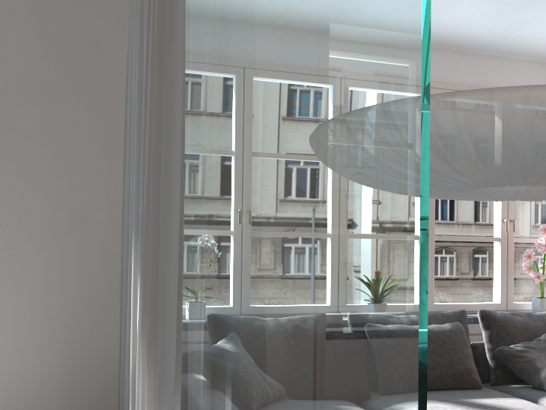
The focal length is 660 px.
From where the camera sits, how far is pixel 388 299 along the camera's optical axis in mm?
623

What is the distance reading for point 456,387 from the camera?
3780 mm

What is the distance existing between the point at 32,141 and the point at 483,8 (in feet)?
9.16

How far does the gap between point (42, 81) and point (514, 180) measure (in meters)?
2.28

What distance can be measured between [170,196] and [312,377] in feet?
2.84

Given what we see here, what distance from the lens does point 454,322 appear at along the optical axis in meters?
4.06

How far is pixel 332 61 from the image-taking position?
799 millimetres

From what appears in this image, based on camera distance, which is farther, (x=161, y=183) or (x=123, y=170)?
(x=123, y=170)

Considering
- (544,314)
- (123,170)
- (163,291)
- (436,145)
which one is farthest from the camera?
(544,314)

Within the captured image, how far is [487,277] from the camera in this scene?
50.8 meters

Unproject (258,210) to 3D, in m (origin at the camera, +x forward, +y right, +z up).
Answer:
(1.13, -0.02, -0.01)

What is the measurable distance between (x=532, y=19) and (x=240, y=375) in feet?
12.7

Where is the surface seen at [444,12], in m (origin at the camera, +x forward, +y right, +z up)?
(4.26, 1.10, 1.23)

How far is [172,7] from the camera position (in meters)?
1.66

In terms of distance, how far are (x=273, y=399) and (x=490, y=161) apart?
1.12 meters

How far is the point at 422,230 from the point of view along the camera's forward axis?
568 millimetres

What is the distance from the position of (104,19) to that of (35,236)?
1105 mm

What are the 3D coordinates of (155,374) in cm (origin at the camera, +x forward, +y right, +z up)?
(156, -28, -40)

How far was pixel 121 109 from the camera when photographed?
3347 mm

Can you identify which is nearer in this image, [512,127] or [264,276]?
[264,276]

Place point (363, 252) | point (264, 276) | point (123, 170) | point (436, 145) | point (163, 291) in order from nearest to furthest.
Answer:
point (363, 252) → point (264, 276) → point (163, 291) → point (436, 145) → point (123, 170)

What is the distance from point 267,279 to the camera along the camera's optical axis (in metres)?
1.06

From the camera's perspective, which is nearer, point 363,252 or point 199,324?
point 363,252
